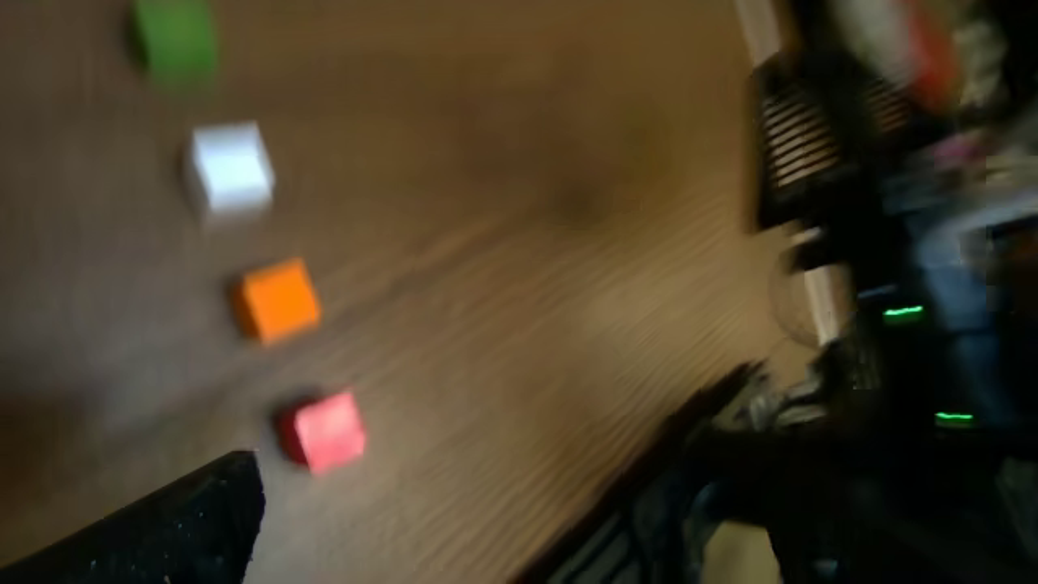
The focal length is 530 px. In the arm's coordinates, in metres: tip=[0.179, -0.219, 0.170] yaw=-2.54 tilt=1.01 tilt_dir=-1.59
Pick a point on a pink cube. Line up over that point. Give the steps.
Pink cube: at (326, 429)
Going straight down, the gripper lands at: (248, 456)
Offset right in the picture ≈ 0.024 m
Offset up in the picture ≈ 0.012 m
Picture right, in the arm's axes = (cos(yaw), sin(yaw)) = (cos(-2.54), sin(-2.54)) = (-0.824, -0.566)
Picture up, in the arm's axes = (-sin(yaw), cos(yaw)) = (0.566, -0.824)
Move = offset right × picture right + offset up × picture up = 0.024 × (-0.824, -0.566) + 0.012 × (0.566, -0.824) = (-0.013, -0.023) m
Goal = tip + move = (0.179, -0.219) + (-0.013, -0.023) = (0.166, -0.242) m
Length of the move = √((-0.013)² + (-0.023)²) = 0.026 m
Lined up before the move (within 0.02 m)? 0.026 ≥ 0.02, so no
